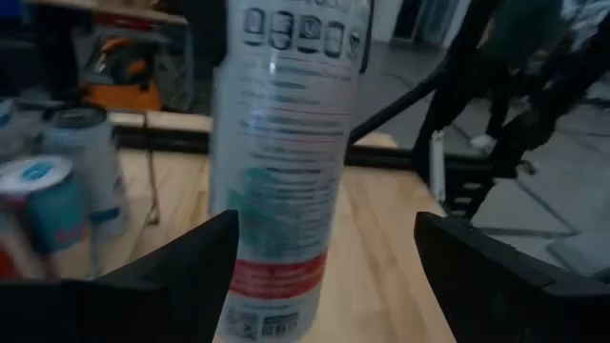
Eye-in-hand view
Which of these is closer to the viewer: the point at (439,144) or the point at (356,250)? point at (356,250)
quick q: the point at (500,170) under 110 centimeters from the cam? Yep
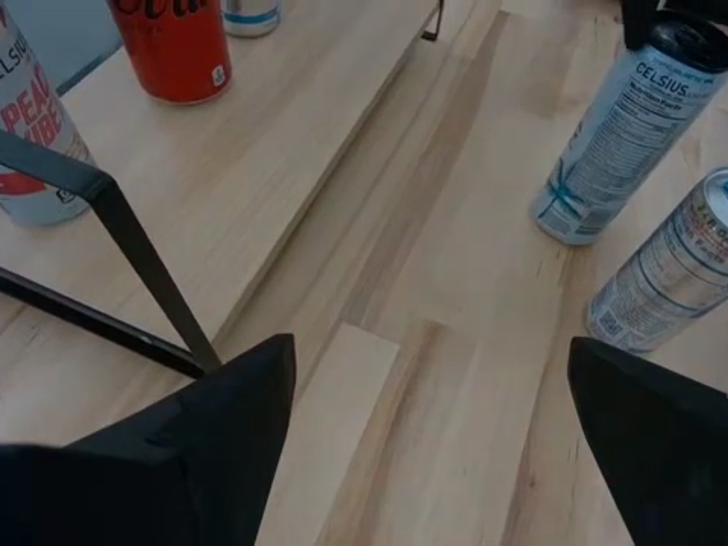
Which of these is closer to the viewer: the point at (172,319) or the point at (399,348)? point at (172,319)
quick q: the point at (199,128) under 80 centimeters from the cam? Yep
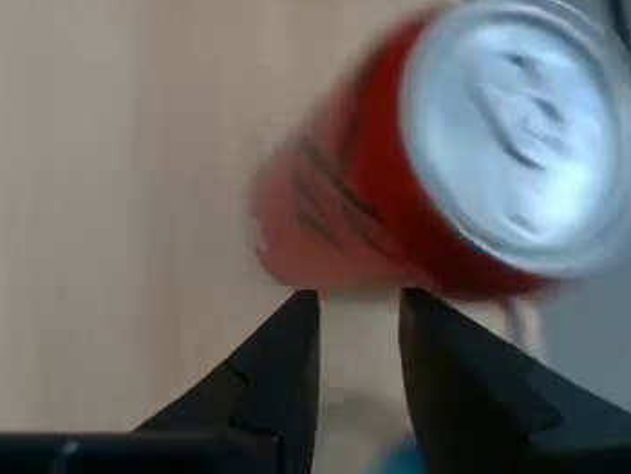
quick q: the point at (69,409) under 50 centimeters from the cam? Yep
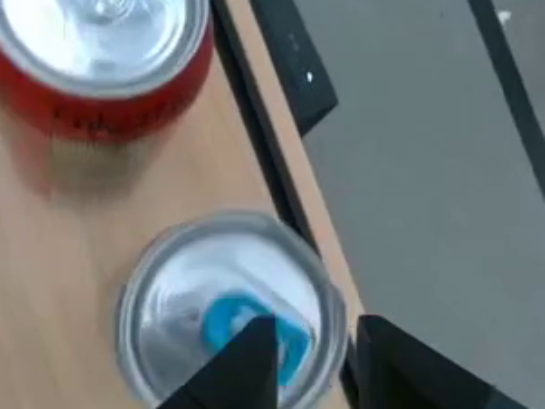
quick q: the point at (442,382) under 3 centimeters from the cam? Nope
